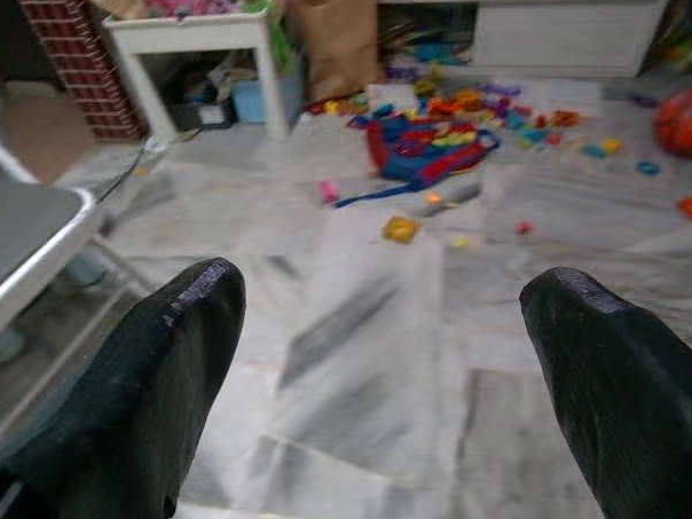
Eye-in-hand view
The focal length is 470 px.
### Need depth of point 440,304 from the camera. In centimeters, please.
103.3

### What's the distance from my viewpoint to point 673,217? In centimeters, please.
116.5

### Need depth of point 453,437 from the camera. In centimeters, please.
84.4

